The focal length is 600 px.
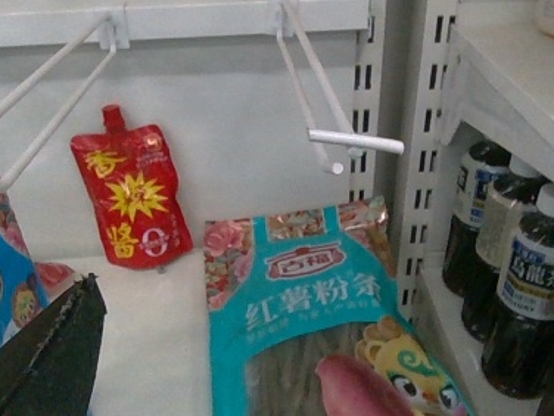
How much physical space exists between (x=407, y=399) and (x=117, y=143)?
351mm

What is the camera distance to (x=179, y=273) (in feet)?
2.068

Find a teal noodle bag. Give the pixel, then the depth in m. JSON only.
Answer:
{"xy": [351, 378], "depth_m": 0.447}

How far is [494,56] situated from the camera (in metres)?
0.477

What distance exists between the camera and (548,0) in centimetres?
50.1

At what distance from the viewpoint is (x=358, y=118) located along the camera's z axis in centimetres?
61.5

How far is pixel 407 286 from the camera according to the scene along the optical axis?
72.6 cm

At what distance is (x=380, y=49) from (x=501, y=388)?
0.342 meters

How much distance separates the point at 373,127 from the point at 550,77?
0.216m

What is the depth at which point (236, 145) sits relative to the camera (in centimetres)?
60.4

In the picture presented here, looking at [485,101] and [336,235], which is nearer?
[485,101]

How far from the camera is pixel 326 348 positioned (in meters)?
0.476

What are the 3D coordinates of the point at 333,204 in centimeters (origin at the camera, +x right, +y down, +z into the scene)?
(6.3, -0.4, 66.3)

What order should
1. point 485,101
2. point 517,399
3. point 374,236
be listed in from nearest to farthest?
point 485,101 < point 517,399 < point 374,236

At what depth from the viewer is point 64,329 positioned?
0.085 metres

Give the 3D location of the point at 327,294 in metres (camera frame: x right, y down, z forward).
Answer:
(0.045, 0.076, 0.527)

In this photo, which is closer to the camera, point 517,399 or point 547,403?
point 547,403

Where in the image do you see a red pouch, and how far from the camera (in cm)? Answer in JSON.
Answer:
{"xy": [133, 201], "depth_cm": 60.3}

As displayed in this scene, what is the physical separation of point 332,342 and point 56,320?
411 millimetres
